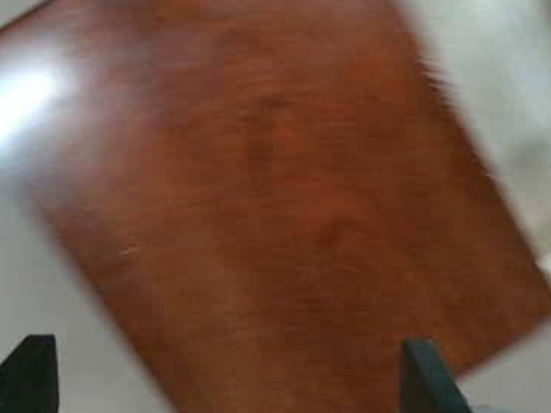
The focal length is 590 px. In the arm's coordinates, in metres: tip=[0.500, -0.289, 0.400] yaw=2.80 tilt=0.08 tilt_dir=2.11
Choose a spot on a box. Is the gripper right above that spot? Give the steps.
Box: at (261, 231)
Spot straight below the gripper: (228, 205)
Error right in the image ≈ 0.020 m
Error up in the image ≈ -0.017 m
Image right, in the arm's axes = (cos(yaw), sin(yaw)) = (cos(2.80), sin(2.80)) = (-0.942, 0.335)
Image up, in the arm's axes = (-sin(yaw), cos(yaw)) = (-0.335, -0.942)
Move = error right × image right + error up × image up = 0.020 × (-0.942, 0.335) + (-0.017) × (-0.335, -0.942) = (-0.013, 0.023) m
Goal = tip + move = (0.500, -0.289) + (-0.013, 0.023) = (0.487, -0.266) m
Length of the move = √((-0.013)² + 0.023²) = 0.026 m
Lined up (within 0.02 m)? 0.026 ≥ 0.02, so no
